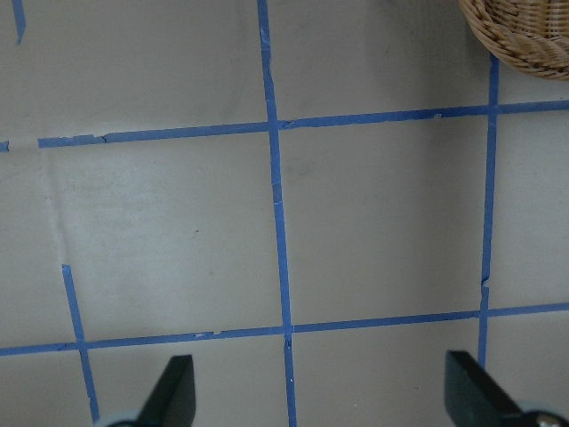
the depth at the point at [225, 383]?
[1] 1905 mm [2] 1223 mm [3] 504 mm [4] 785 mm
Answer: [3] 504 mm
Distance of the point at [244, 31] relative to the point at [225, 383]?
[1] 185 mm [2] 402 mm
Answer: [2] 402 mm
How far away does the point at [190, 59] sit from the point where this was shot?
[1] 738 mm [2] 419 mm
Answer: [2] 419 mm
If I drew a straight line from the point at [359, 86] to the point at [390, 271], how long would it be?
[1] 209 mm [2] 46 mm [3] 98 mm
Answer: [1] 209 mm
